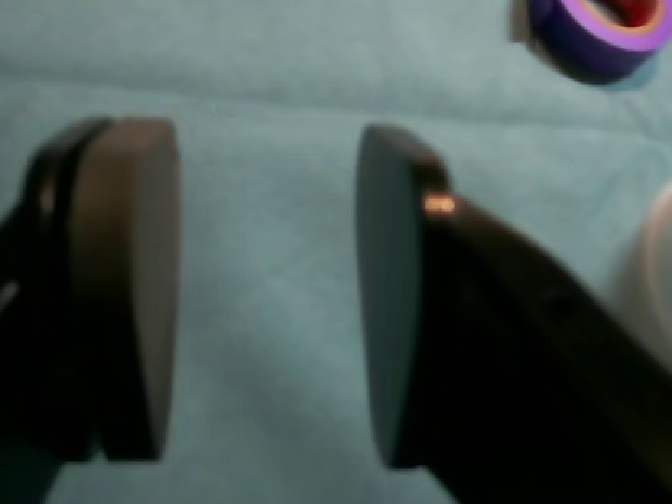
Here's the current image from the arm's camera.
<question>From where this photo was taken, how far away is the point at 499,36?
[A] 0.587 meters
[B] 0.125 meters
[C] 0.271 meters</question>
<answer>C</answer>
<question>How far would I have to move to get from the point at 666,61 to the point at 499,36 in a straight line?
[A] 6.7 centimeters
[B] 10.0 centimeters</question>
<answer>A</answer>
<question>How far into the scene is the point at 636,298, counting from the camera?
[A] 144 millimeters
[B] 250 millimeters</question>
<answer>B</answer>
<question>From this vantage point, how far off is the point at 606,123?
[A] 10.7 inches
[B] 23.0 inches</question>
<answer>A</answer>
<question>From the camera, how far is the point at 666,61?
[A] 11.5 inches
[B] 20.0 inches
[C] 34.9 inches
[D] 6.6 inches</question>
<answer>A</answer>
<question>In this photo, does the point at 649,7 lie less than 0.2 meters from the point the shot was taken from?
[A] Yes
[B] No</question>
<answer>B</answer>
